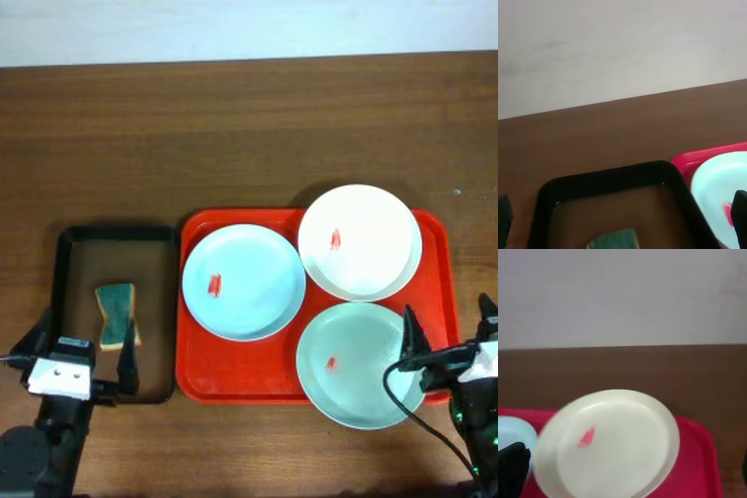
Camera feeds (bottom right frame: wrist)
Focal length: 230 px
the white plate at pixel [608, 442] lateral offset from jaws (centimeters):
3.6 left
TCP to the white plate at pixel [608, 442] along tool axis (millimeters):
168
